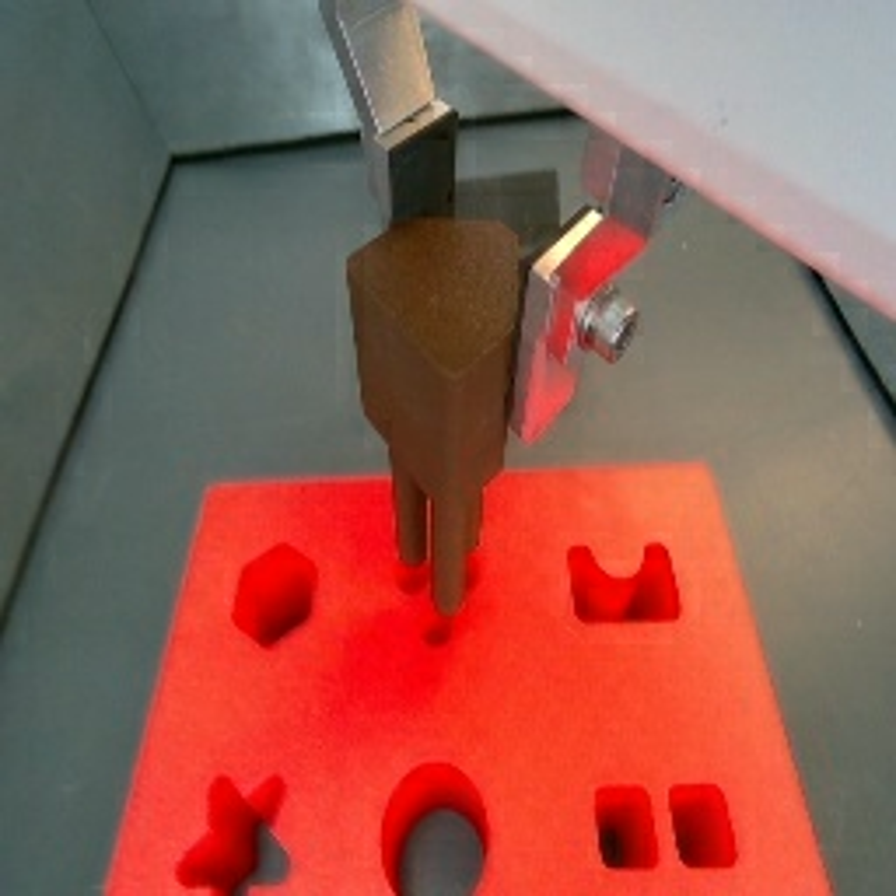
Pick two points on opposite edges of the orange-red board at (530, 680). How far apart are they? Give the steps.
Actual size ≈ 22.7 cm
Edges: (162, 680), (768, 680)
Apparent size = 768 - 162 = 606 px
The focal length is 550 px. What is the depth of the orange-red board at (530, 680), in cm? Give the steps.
Depth = focal length · actual size / apparent size = 550 · 22.7 / 606 = 20.6 cm
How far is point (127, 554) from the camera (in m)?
0.299
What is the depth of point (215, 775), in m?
0.193
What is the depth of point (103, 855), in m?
0.228
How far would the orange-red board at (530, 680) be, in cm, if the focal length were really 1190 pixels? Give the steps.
Depth = focal length · actual size / apparent size = 1190 · 22.7 / 606 = 44.6 cm
